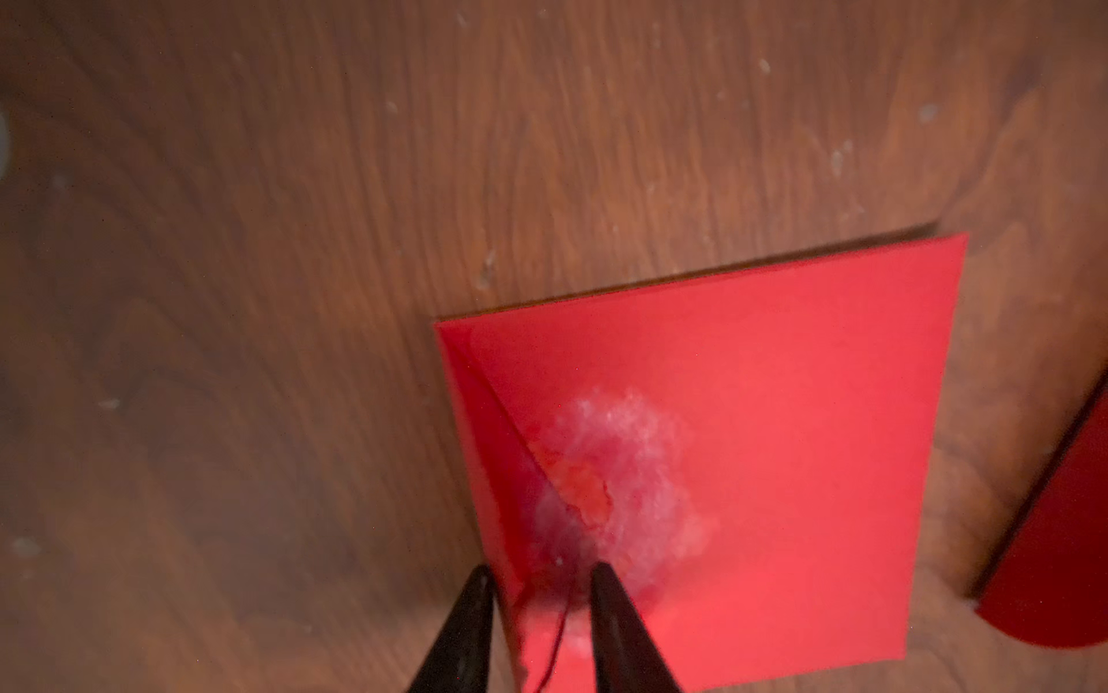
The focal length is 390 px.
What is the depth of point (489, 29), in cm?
7.2
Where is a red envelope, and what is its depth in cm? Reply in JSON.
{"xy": [694, 429], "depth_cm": 8.8}
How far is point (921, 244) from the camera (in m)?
0.08
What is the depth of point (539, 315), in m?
0.08
